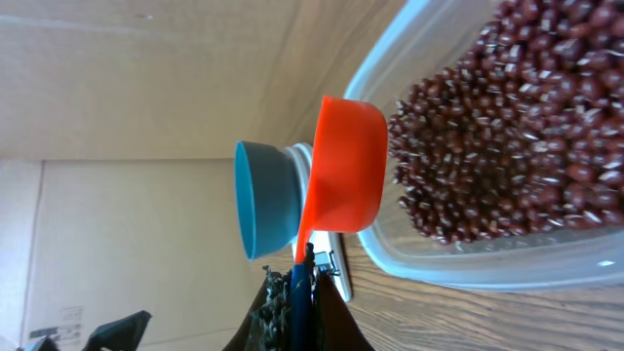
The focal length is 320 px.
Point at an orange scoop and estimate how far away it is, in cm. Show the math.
Position in the image: (343, 200)
Edge pixels: (310, 179), (381, 191)
Apparent size = √((381 − 310)² + (191 − 179)²) = 72 px
Actual size ≈ 2.8 cm
Distance = focal length × actual size ÷ apparent size = 320 × 2.8 ÷ 72 = 12.4 cm
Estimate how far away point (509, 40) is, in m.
0.126
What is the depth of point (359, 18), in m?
0.323
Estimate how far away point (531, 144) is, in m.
0.128
